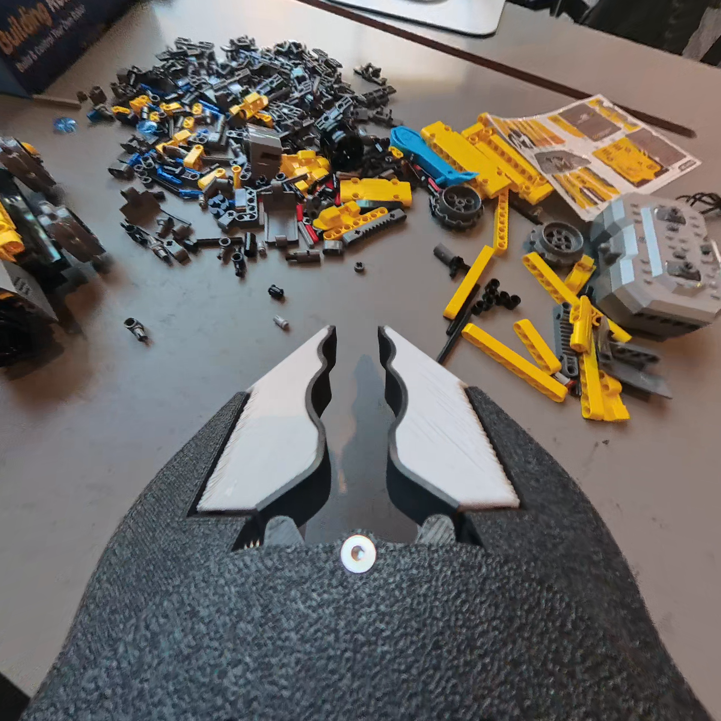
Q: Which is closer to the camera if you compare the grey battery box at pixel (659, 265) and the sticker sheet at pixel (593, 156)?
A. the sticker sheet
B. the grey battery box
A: B. the grey battery box
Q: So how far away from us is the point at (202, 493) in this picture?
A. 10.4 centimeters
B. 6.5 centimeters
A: B. 6.5 centimeters
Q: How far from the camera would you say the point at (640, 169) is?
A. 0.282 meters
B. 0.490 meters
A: A. 0.282 meters
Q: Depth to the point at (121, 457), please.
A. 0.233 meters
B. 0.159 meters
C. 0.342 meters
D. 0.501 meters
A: B. 0.159 meters
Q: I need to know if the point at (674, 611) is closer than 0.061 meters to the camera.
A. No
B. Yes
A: A. No
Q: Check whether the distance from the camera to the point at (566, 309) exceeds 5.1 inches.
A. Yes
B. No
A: A. Yes
